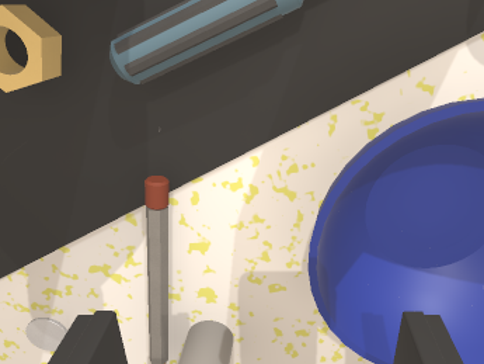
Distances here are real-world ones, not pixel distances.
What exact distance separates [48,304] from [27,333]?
23 mm

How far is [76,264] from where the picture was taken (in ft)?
0.678

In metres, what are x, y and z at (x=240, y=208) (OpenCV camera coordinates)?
(0.000, 0.012, 0.184)

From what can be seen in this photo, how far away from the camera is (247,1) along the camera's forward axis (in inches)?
5.26

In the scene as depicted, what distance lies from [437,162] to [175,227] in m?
0.119

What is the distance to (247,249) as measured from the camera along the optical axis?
7.57 inches

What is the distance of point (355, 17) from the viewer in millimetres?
146

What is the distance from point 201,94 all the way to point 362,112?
0.065 metres

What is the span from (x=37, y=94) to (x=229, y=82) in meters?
0.077

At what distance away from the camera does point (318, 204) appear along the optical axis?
0.179 m

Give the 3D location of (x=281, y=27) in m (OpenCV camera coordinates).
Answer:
(0.015, -0.057, 0.151)

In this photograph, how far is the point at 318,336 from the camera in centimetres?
20.9

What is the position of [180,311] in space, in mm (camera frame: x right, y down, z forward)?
(-31, 67, 212)

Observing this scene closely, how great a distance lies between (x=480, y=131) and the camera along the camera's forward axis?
14.6cm

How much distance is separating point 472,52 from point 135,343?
212 millimetres

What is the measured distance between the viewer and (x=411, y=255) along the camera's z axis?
0.179m

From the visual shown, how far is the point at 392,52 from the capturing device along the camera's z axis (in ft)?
0.490
